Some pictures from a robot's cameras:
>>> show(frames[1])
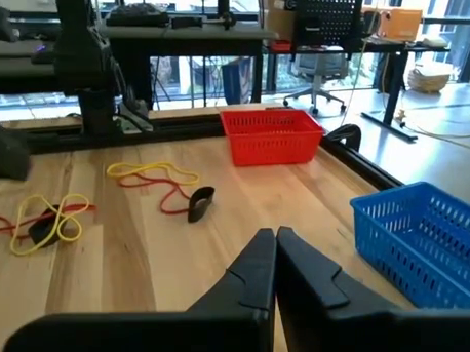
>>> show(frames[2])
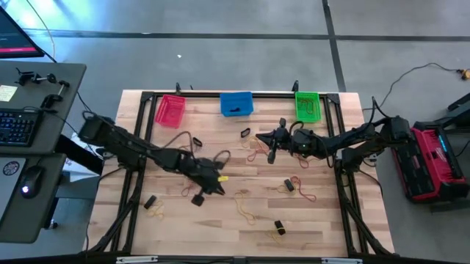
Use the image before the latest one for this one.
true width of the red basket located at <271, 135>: 5.7 in
